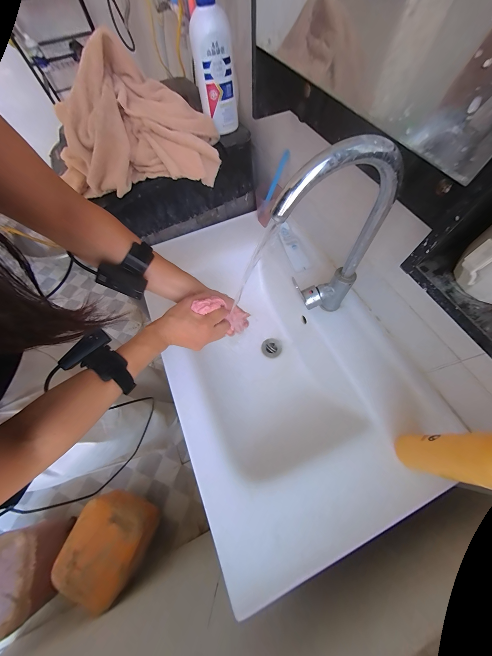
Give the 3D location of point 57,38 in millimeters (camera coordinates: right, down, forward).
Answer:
(-1199, -1836, 1360)

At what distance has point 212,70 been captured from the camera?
1.514ft

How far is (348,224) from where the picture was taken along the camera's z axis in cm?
44.8

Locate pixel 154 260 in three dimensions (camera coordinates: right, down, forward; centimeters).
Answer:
(-16.0, -11.8, 37.6)

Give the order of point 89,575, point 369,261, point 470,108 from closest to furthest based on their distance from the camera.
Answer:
point 470,108
point 369,261
point 89,575

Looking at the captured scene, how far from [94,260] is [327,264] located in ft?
1.699

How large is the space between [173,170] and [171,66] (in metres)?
0.851

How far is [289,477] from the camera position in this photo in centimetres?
41.0

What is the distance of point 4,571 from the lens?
73.9 cm

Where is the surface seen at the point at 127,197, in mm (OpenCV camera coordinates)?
(-289, -317, 520)

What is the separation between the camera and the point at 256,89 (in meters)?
0.413

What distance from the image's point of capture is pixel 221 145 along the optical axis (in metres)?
0.546

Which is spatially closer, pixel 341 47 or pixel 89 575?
pixel 341 47

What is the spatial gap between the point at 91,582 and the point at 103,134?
1.287m

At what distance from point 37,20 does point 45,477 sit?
8.057ft

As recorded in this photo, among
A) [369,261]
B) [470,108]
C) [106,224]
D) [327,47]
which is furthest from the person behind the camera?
[327,47]

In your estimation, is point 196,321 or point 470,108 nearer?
point 470,108

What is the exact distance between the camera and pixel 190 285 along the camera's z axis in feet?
1.320

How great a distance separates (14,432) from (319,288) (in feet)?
1.671

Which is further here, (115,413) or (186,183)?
(186,183)

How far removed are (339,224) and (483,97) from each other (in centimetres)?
30.8

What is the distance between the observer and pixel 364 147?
21.5 cm

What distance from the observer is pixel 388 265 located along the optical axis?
1.329ft
